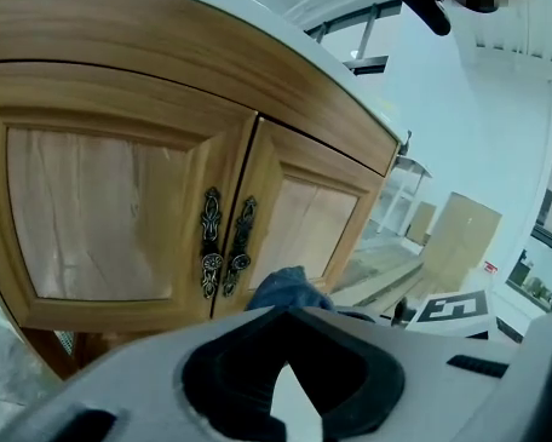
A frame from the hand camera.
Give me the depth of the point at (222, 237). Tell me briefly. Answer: About 0.197 meters.
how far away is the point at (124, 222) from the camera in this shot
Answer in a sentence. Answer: It's roughly 0.144 meters from the lens.
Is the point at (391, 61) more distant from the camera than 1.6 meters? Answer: Yep
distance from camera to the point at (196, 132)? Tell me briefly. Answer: Somewhere near 0.138 meters.
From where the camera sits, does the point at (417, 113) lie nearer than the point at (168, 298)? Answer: Nope
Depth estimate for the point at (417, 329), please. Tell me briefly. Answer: 0.091 meters.
